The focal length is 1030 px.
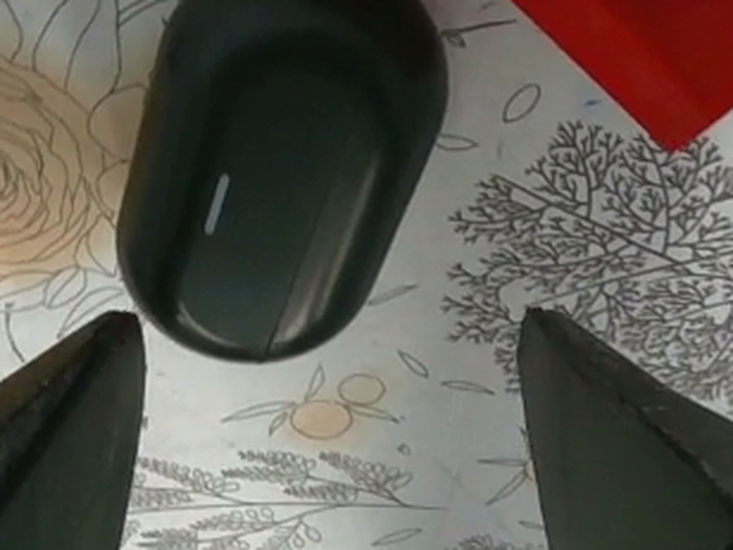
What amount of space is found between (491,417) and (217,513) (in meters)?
0.061

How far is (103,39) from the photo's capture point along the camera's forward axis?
0.147m

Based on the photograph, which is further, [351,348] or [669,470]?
[351,348]

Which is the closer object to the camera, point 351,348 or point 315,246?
point 315,246

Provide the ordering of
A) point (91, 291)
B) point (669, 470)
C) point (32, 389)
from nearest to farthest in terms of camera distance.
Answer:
point (669, 470)
point (32, 389)
point (91, 291)

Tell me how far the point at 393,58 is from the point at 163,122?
0.104ft

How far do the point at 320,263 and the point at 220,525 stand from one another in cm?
9.4

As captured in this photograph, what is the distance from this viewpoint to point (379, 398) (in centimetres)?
19.5

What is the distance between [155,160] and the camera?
13.8 cm

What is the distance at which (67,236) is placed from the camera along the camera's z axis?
6.68 inches

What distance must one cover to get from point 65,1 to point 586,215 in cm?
8.8

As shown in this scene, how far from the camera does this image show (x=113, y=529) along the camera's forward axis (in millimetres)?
133

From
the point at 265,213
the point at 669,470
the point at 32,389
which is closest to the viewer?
the point at 669,470

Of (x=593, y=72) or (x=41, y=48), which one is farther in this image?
(x=41, y=48)

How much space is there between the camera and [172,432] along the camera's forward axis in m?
0.199

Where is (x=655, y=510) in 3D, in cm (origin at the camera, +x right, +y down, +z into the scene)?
(2.4, 2.0, 8.9)

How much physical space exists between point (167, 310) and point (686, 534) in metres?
0.088

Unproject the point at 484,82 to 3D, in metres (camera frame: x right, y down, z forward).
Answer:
(0.018, -0.029, 0.154)

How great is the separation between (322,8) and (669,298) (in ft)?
0.290

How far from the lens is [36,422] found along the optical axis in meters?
0.100

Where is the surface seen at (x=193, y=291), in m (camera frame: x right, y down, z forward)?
(-0.025, 0.002, 0.147)

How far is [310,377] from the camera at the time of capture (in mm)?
191

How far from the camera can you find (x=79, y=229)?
0.169 m
